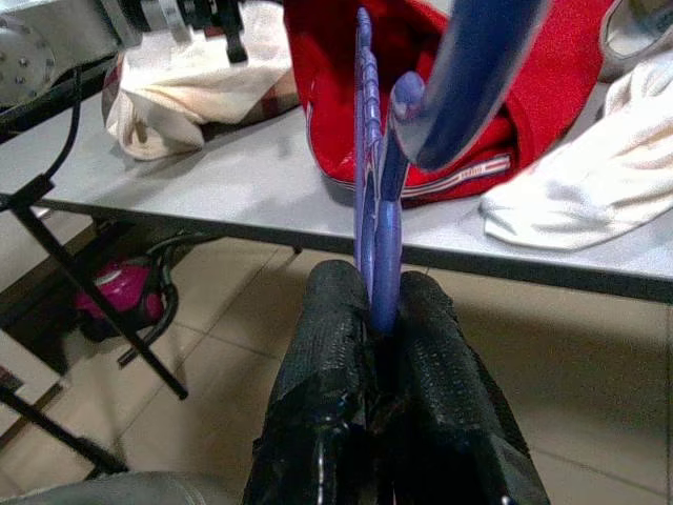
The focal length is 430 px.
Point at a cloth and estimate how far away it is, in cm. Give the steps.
Location: (606, 181)
Edges: (577, 139), (647, 220)
Size in pixels = √((647 - 577)² + (220 - 139)²) = 107 px
Physical size ≈ 5.4 cm
Distance = focal length · physical size / size in pixels = 430 · 5.4 / 107 = 21.7 cm
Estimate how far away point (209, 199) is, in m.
0.37
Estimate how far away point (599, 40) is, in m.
0.29
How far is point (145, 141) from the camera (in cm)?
47.8
